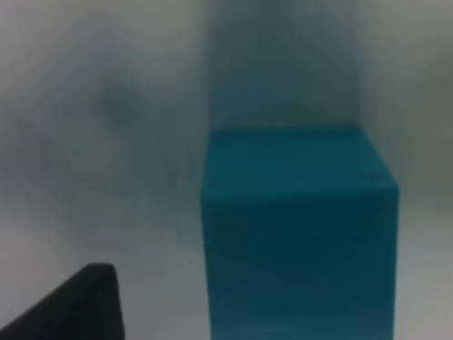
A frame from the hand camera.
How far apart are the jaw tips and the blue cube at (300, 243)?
Approx. 1.7 centimetres.

